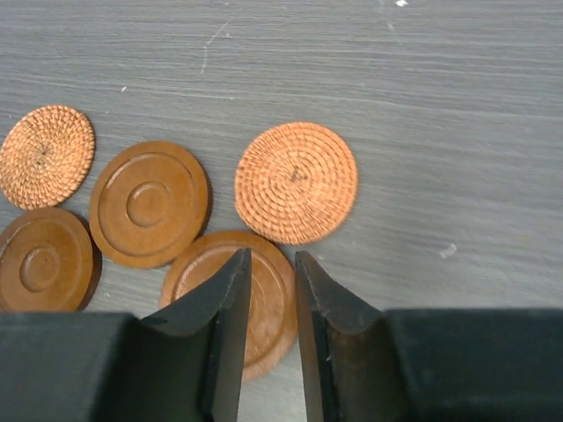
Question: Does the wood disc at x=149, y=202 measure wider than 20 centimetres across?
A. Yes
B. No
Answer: B

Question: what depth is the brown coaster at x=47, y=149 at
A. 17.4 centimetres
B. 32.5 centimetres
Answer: B

